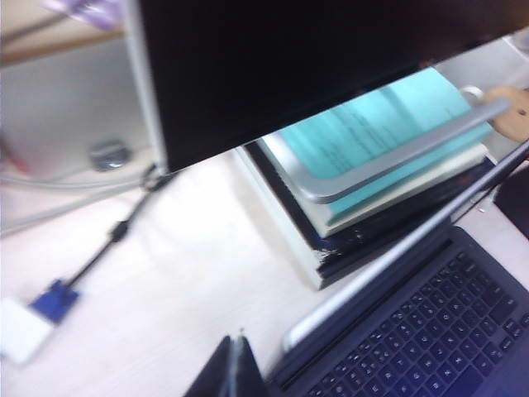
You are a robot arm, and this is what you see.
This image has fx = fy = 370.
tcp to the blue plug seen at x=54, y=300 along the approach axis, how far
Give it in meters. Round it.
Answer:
0.20 meters along the approach axis.
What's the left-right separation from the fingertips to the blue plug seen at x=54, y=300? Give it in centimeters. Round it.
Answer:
20 centimeters left, roughly.
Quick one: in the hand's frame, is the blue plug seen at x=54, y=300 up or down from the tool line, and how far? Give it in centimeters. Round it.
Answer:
Move the gripper 18 centimeters down.
